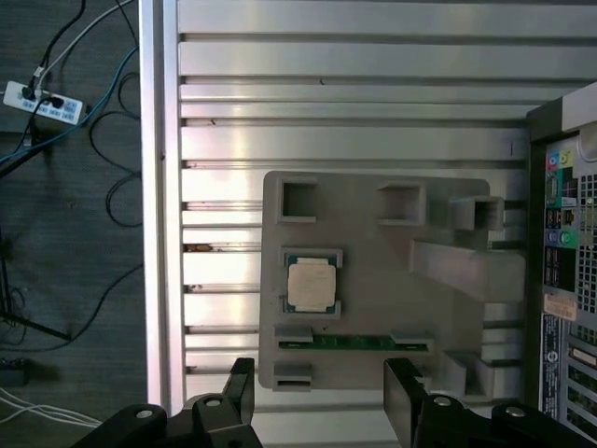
Checking: how far is the thin green-edged strip @ 354,343 from my camera right now (millimetres)?

about 340 mm

Checking: how far is the spot at pixel 327,171 from my camera right now (millimetres)?

about 354 mm

Checking: how far is the spot at pixel 233,197 from my camera right now (millimetres)?

about 353 mm

Checking: how far is the spot at pixel 253,105 from my camera right now (millimetres)?

about 350 mm

Checking: how far is the spot at pixel 591,364 from my camera right now (millimetres)?

about 312 mm

Checking: how far is the spot at pixel 396,284 from my camera right now (millimetres)?

about 354 mm

Say the depth of the spot at pixel 276,231. [millimetres]

about 348 mm

